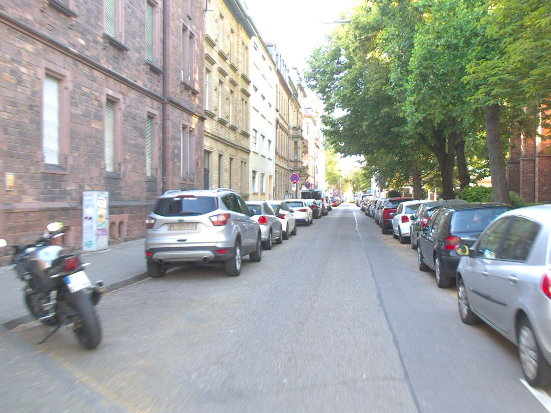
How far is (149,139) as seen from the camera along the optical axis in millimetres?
20248

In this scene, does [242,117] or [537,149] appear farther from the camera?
[537,149]

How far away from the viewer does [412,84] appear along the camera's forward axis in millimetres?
18697

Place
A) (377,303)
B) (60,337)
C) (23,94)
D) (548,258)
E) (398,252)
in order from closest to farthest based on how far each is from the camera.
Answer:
(548,258)
(60,337)
(377,303)
(23,94)
(398,252)

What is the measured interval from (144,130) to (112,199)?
3448 mm

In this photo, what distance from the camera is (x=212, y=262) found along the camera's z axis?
11.8 metres

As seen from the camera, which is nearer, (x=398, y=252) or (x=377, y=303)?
(x=377, y=303)

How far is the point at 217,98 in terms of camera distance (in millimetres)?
29309

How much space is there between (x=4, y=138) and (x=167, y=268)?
3.92 meters

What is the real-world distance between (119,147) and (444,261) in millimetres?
10578

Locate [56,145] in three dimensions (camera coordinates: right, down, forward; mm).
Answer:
(-5096, -1348, 13929)

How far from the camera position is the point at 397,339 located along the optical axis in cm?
661

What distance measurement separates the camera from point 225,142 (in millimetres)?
31030

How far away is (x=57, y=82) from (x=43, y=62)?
1.08 meters

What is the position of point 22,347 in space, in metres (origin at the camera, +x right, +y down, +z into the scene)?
(-2.67, 1.41, 6.34)

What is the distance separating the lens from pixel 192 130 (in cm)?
2447

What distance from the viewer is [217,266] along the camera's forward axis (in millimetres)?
11695

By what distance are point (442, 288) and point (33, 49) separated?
31.1 ft

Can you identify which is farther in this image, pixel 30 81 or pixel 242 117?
pixel 242 117

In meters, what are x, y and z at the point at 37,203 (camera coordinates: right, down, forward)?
(-5.06, -0.05, 12.75)

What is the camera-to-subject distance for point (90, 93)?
15.2 metres

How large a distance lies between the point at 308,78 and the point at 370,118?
1229 centimetres

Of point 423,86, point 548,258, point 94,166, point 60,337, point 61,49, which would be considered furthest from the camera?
point 423,86
